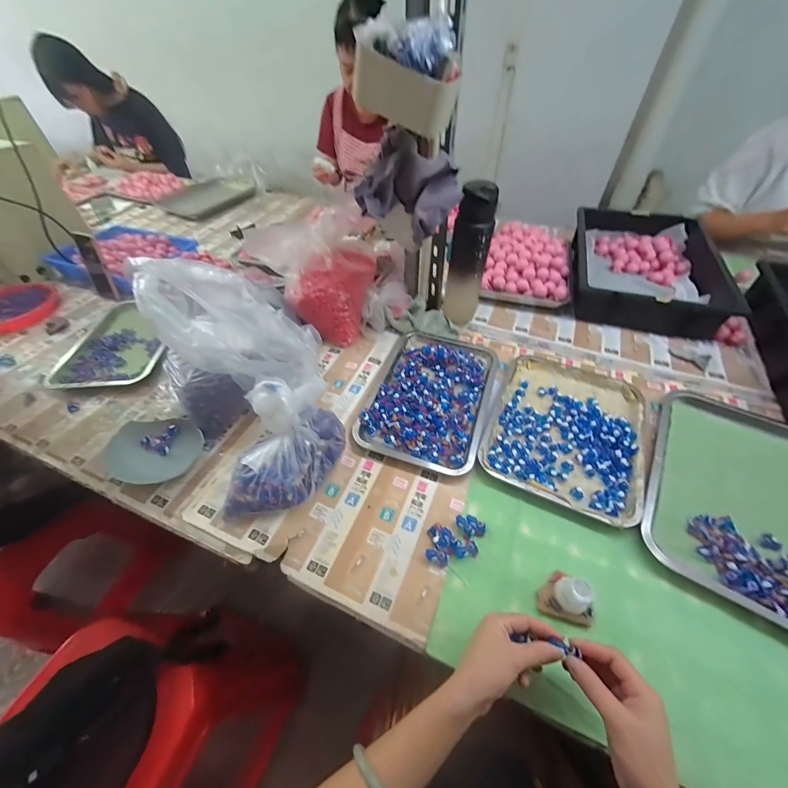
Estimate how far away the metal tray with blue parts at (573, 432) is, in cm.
57.9
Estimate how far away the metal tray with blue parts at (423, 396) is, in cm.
62.6
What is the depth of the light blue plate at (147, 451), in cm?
54.8
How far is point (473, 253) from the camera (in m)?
0.66
